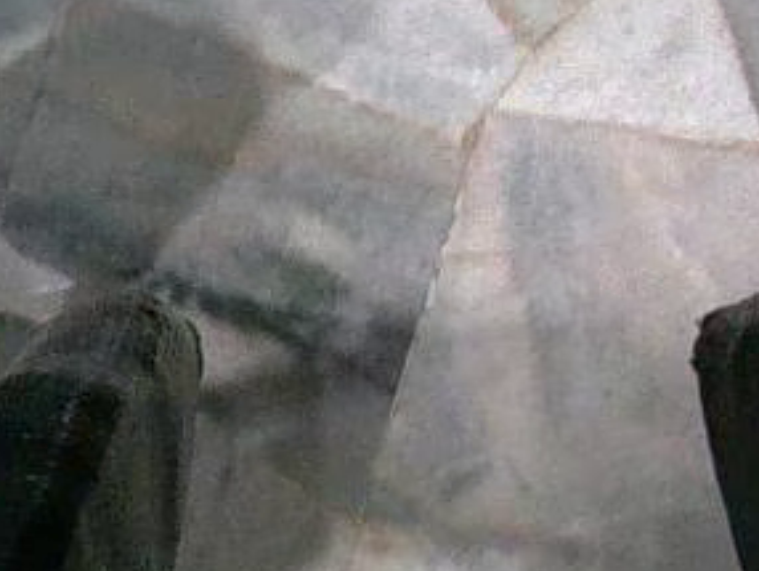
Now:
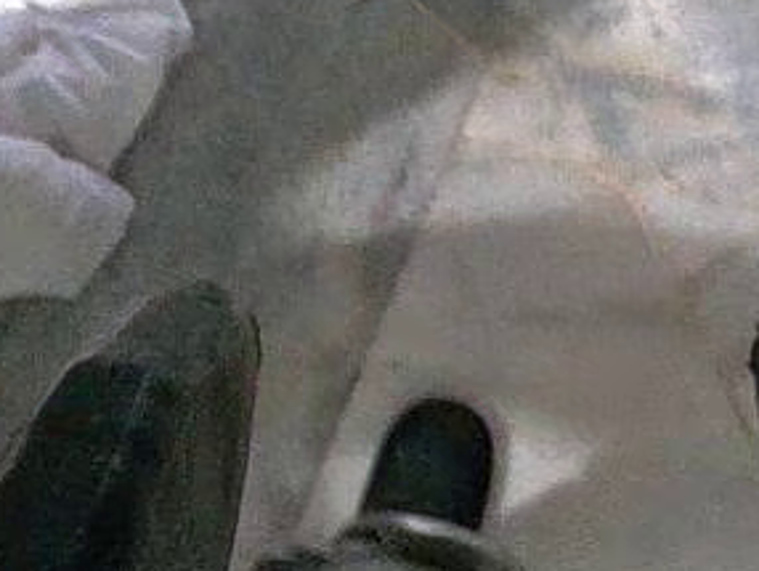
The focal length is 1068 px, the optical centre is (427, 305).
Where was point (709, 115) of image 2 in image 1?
[581, 565]
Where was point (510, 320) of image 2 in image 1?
out of view
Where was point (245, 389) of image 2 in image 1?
on the gripper
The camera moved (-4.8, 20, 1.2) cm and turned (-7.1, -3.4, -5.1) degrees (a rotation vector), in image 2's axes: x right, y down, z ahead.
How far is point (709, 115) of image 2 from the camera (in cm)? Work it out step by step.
Same point in image 1: (581, 565)
Lens distortion: small
Without the rotation = (581, 565) rotated by (7.1, 3.4, 5.1) degrees = (624, 445)
Disparity in y = 445 - 115 = 330 px
Pixels from centre = 445 - 305 = 140 px
Depth = (focal length · move down - pixels from centre · move ahead) / disparity = (1068 · 20 - 140 · 1.2) / 330 = (21360 - 168) / 330 = 21192 / 330 = 64.2 cm
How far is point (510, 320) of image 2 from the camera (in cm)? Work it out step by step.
Same point in image 1: out of view, so can't triangulate
Depth ≈ 64.0 cm
